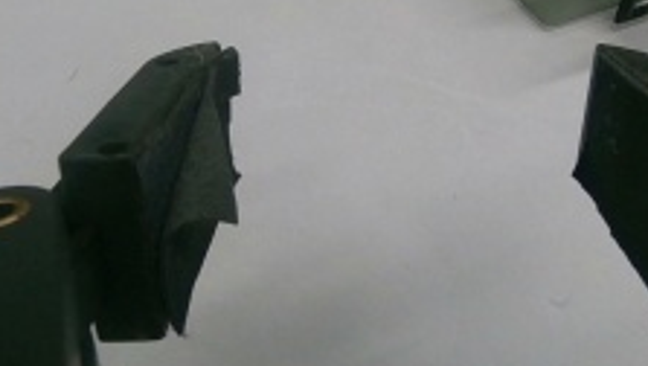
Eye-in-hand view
Of the point at column 27, row 286 and the point at column 228, row 303, which lies nearer to the camera? -> The point at column 27, row 286
Find the depth of the point at column 77, row 216. A rough figure will do. -> 3 inches
How far is the point at column 518, row 106 from me, looking through this camera? A rough figure will do. -> 7 inches
